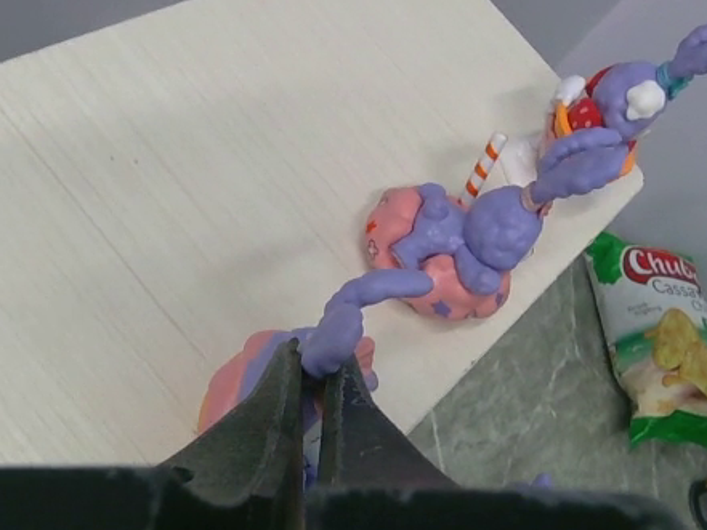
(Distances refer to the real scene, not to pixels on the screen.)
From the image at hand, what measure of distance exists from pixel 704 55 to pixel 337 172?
146mm

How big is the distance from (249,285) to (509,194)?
0.325 feet

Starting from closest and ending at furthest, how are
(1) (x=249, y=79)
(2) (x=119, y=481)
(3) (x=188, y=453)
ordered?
1. (2) (x=119, y=481)
2. (3) (x=188, y=453)
3. (1) (x=249, y=79)

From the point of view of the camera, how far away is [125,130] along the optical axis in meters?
0.236

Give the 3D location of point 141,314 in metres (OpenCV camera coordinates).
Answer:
(-0.071, 0.017, 0.209)

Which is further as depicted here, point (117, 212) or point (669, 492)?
point (669, 492)

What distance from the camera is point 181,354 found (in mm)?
208

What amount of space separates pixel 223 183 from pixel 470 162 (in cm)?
12.2

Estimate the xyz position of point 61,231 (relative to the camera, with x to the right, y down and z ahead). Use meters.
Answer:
(-0.098, -0.011, 0.210)

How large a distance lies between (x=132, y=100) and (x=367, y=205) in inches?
4.02

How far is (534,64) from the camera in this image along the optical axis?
1.167 ft

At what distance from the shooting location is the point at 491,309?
24.1cm

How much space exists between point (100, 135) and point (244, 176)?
0.180 feet

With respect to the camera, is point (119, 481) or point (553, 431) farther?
point (553, 431)

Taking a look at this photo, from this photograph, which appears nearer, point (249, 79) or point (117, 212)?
point (117, 212)

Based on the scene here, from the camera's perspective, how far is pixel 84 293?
0.670ft

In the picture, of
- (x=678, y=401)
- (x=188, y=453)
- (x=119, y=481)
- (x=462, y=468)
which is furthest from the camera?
(x=678, y=401)

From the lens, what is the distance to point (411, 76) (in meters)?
0.311

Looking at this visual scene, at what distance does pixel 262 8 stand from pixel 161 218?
0.402 feet

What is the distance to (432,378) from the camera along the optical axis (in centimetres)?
24.3

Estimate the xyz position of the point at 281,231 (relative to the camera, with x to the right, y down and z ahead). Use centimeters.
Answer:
(-2.8, -1.3, 24.4)

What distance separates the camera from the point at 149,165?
0.234 meters

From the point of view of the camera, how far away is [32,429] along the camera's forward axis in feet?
0.595
